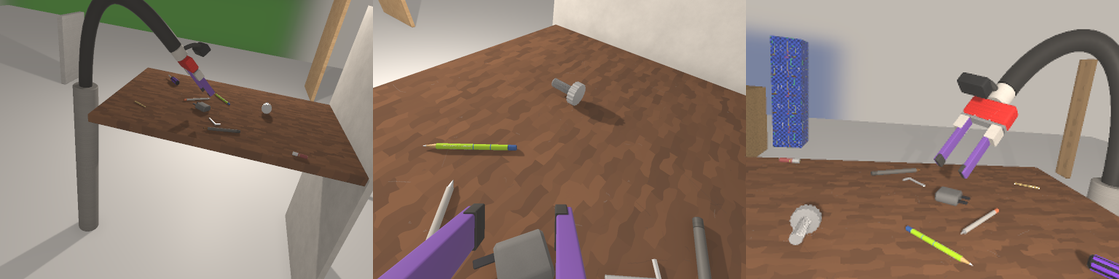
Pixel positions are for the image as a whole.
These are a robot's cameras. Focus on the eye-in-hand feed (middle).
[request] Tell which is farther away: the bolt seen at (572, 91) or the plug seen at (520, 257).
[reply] The bolt
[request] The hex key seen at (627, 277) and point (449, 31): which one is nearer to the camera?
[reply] The hex key seen at (627, 277)
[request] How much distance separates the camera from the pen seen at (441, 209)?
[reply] 19.6 centimetres
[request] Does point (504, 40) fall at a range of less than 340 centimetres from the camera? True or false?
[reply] True
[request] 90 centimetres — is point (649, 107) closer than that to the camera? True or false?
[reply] True
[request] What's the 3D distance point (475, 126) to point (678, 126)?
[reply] 32.4 centimetres
